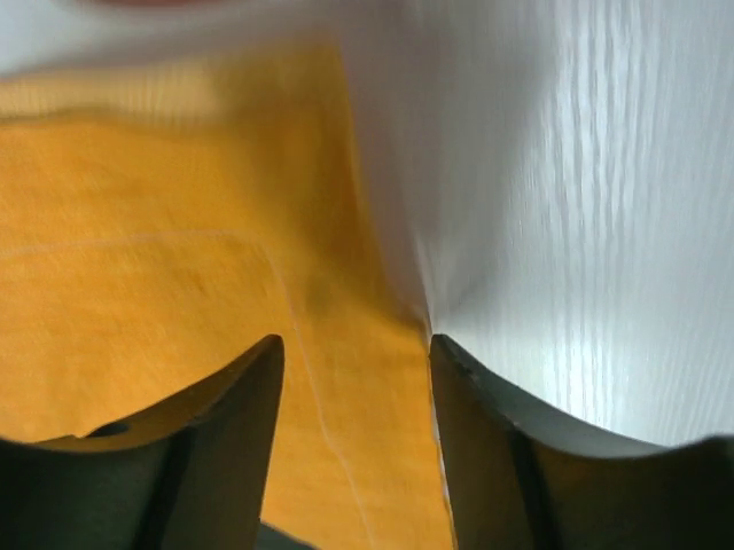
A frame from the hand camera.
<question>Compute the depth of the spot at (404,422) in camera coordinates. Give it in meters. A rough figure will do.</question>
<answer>Maybe 0.19 m.</answer>
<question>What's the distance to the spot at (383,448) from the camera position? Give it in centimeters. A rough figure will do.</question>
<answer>20 cm, roughly.</answer>
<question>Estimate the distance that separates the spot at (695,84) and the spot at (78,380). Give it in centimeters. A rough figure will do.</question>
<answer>Somewhere around 26 cm.</answer>
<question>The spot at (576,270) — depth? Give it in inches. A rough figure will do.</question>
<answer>It's about 5 in away.</answer>
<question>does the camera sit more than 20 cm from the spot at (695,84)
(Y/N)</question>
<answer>N</answer>
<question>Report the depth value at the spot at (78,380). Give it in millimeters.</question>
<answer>Somewhere near 213 mm.</answer>
